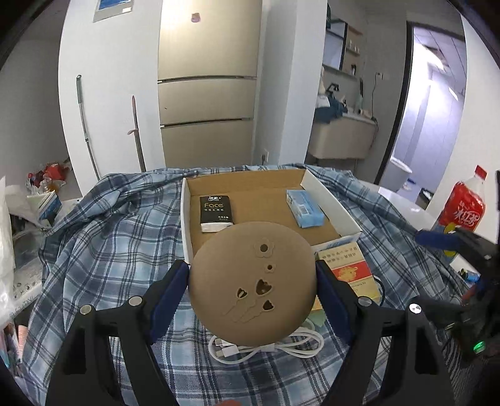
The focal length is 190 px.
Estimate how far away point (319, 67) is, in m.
0.99
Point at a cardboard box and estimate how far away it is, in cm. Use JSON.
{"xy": [257, 193], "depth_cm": 36.6}
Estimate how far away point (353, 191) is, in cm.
37.3
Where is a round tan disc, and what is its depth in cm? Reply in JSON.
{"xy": [252, 276], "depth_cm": 10.8}
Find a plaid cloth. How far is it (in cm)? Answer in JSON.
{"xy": [120, 240], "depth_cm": 24.1}
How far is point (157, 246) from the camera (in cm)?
25.3
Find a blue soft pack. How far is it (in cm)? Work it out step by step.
Pixel: (308, 215)
Opposite edges: (292, 213), (314, 202)
Span in pixels = sqrt((314 - 292)^2 + (213 - 202)^2) = 25 px
Real span ≈ 4.2 cm
Depth = focal length * real span / span in pixels = 190 * 4.2 / 25 = 31.9 cm
